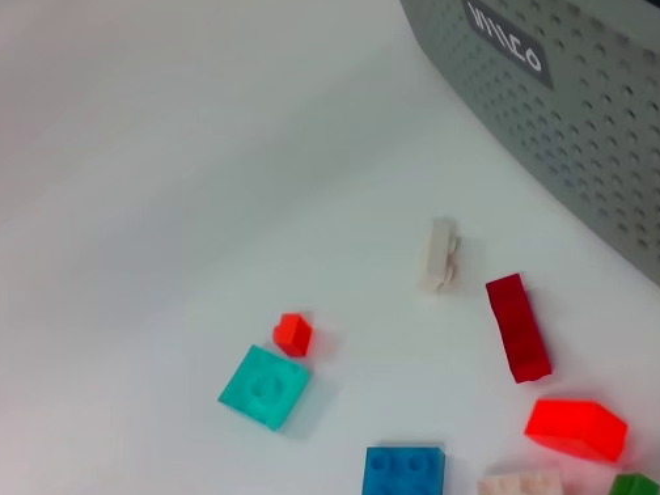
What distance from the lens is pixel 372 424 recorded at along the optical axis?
341 millimetres

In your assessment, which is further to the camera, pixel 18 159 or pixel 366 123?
pixel 18 159

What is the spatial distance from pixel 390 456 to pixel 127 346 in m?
0.17

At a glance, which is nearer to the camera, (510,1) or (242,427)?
(510,1)

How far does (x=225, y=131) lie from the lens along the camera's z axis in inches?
19.12

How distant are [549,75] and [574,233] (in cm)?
10.0

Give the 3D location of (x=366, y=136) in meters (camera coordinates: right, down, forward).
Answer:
(0.020, -0.061, 0.436)

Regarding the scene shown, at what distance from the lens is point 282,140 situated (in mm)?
462

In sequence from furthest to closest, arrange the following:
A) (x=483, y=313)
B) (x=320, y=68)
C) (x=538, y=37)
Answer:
(x=320, y=68)
(x=483, y=313)
(x=538, y=37)

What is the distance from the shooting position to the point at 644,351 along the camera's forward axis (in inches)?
12.22

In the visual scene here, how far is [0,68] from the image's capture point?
629 millimetres

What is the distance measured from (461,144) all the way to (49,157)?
0.946 ft

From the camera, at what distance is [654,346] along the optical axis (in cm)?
31.0

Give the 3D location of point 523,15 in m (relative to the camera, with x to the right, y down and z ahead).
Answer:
(0.064, -0.076, 0.263)

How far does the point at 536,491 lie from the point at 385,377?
8.6 centimetres

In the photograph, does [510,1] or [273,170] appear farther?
[273,170]

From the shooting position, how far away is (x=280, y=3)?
53.2 cm

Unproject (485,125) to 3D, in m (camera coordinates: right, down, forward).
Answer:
(0.078, -0.061, 0.397)

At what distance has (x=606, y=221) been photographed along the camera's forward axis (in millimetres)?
312

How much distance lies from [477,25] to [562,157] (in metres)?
0.06

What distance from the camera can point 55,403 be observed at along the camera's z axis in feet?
1.39

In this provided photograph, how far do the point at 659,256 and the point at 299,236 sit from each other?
187 millimetres

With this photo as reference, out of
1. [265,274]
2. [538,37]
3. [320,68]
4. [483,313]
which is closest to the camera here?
[538,37]
